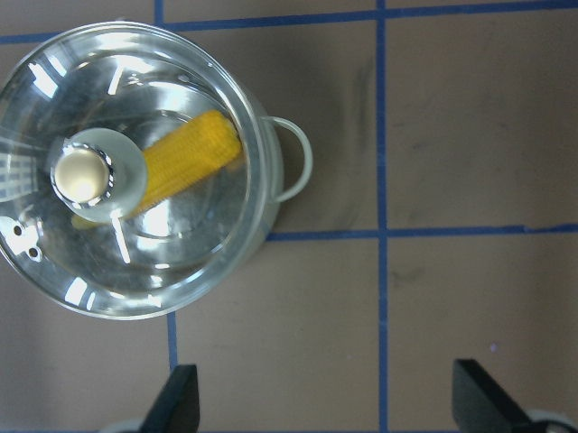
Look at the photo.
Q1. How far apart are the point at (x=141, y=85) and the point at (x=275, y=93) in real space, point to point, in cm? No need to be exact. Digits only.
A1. 14

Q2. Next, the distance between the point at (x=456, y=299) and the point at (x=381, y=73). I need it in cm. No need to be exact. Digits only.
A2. 26

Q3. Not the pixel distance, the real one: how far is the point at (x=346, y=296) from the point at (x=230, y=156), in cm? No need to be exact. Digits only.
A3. 21

